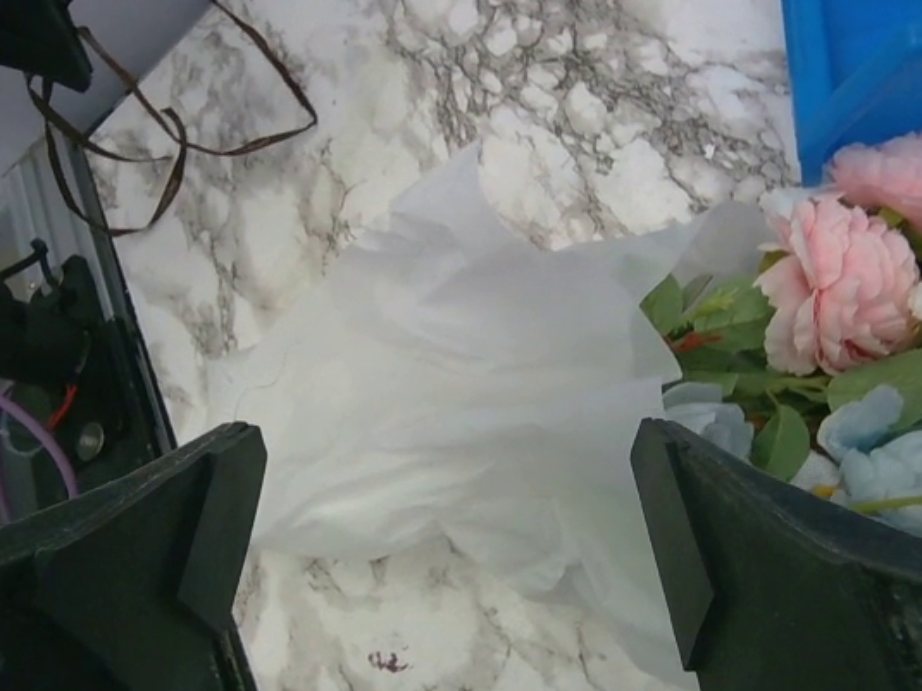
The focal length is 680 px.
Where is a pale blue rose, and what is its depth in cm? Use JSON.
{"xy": [693, 404], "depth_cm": 25.4}
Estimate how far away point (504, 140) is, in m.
0.43
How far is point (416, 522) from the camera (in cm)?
30.8
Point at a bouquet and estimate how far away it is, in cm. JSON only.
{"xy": [853, 369], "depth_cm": 25.7}
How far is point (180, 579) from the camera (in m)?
0.11
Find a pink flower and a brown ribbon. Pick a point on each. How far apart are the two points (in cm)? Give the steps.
Pink flower: pixel (838, 293), depth ≈ 24.9 cm
Brown ribbon: pixel (168, 119), depth ≈ 61.1 cm
Offset across the image ≈ 45.6 cm
Depth offset = 61.1 − 24.9 = 36.2 cm
Total distance = √(offset across the image² + depth offset²) = √(45.6² + 36.2²) = 58.2 cm
